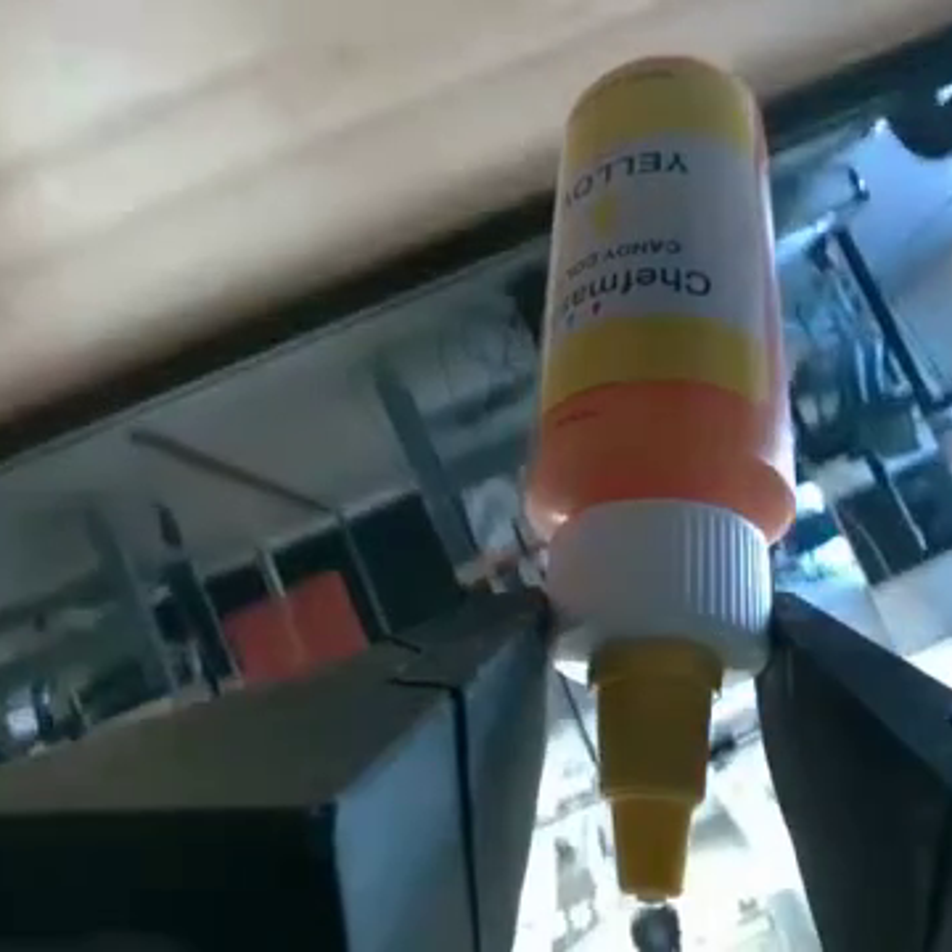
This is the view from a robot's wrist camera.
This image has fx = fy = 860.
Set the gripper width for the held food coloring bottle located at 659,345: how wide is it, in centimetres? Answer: 3.3 cm
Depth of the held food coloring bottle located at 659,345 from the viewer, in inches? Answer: 4.2 in
